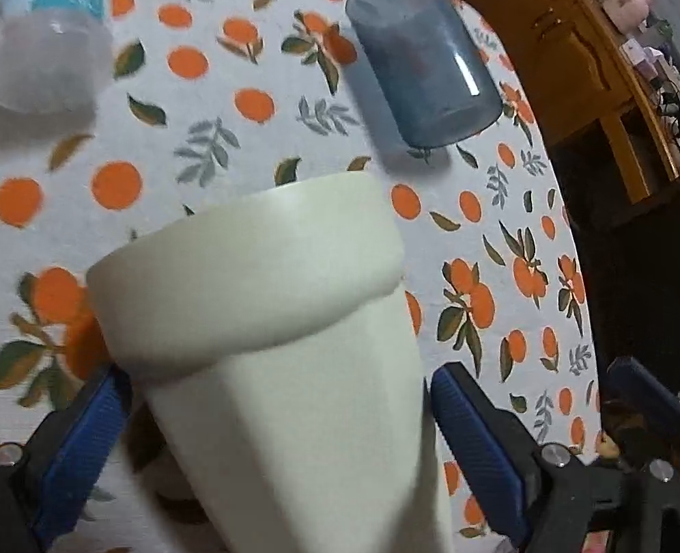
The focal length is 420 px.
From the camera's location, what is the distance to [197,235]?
81 millimetres

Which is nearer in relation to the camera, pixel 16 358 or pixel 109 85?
pixel 16 358

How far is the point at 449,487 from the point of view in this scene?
20.0 cm

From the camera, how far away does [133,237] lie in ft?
0.48

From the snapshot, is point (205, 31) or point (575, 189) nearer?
point (205, 31)

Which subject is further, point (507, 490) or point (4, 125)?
point (4, 125)

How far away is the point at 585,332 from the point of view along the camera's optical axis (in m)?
0.31

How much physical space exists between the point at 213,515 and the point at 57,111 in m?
0.16

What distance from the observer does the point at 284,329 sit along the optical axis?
86mm

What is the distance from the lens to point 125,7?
0.531ft

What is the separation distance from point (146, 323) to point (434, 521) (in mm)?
100

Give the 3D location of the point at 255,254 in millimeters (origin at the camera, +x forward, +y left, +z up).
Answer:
(83, 17, 4)

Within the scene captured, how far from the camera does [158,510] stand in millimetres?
126

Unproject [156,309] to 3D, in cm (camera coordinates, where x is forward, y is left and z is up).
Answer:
(8.2, 3.8, -0.7)

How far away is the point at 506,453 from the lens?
0.260 ft

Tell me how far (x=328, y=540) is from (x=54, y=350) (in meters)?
0.11

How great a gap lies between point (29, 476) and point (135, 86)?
16.4 cm

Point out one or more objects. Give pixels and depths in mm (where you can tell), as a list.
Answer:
- blue tumbler [421, 62]: 195 mm
- clear plastic cup [50, 18]
- cream cup [285, 386]: 88 mm
